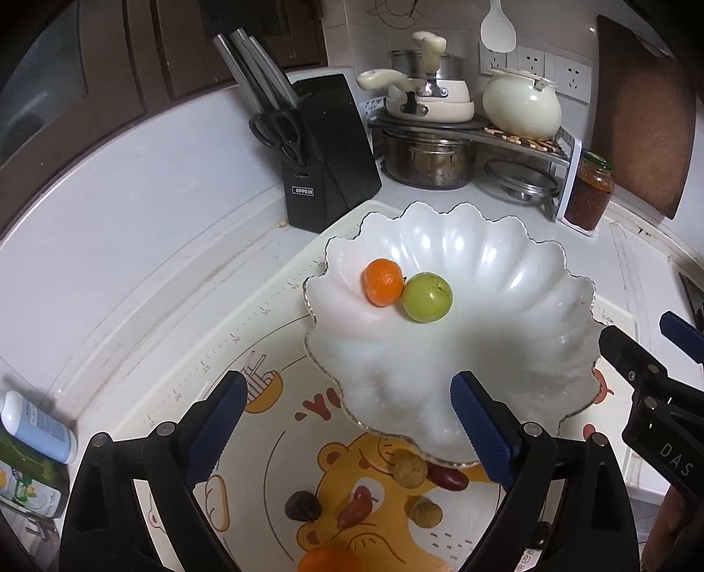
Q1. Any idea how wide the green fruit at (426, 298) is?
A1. 4.8 cm.

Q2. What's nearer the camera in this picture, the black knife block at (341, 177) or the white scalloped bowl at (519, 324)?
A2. The white scalloped bowl.

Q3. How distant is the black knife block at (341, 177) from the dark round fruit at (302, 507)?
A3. 39.4 cm.

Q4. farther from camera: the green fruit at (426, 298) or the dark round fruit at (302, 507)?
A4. The green fruit.

